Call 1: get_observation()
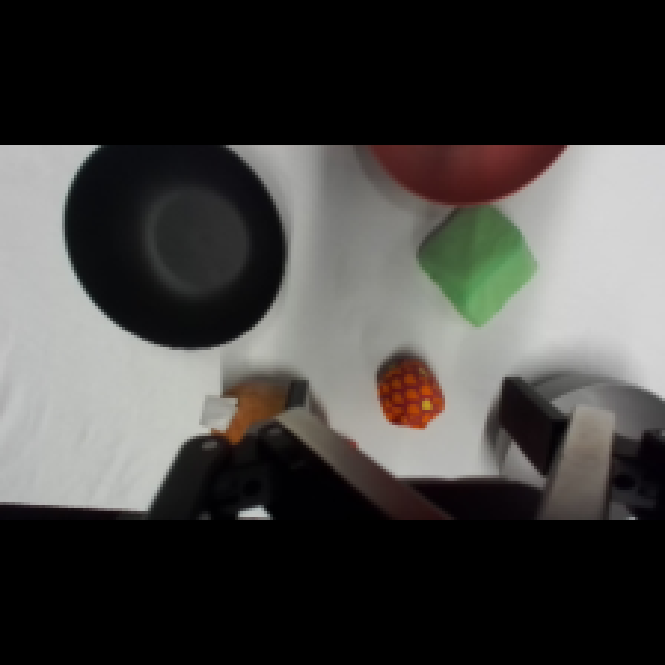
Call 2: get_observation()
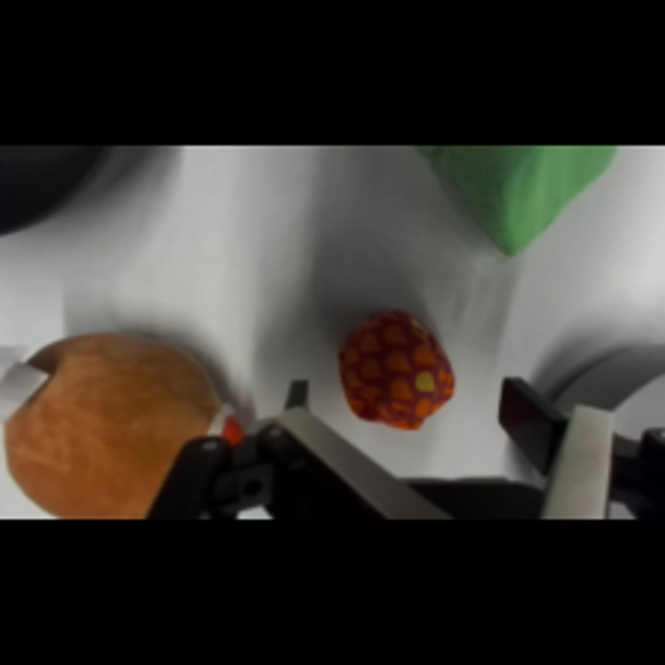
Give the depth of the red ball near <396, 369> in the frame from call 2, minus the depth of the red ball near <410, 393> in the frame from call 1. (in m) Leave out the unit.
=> -0.162
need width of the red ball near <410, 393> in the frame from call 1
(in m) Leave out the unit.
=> 0.061
